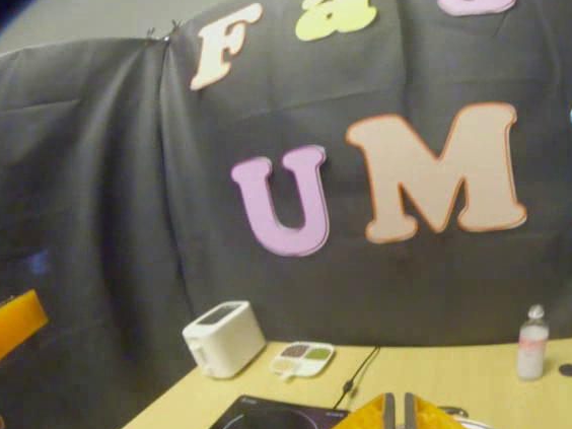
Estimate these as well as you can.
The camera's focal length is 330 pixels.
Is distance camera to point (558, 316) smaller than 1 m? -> yes
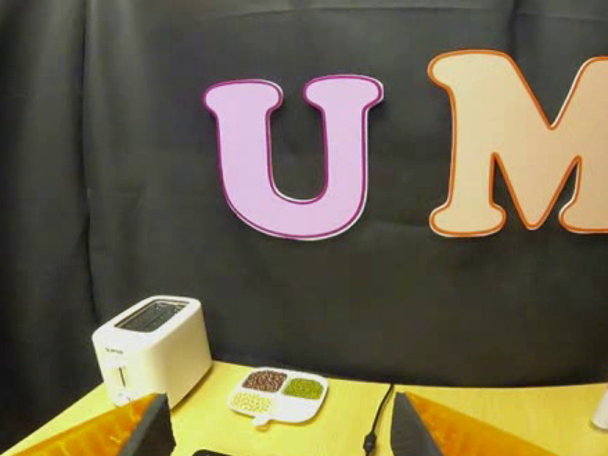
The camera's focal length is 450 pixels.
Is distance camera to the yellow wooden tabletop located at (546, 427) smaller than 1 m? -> yes
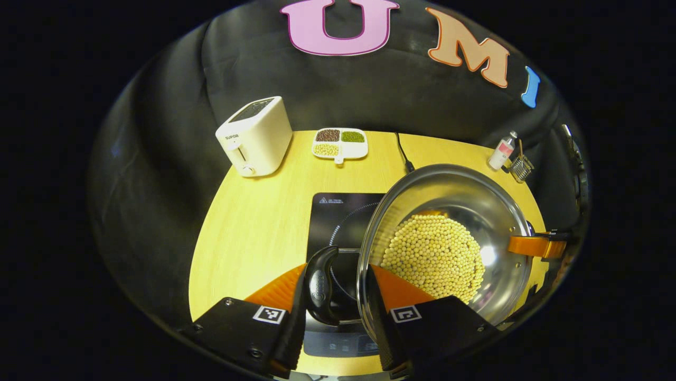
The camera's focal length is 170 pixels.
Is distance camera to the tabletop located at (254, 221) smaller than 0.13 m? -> no
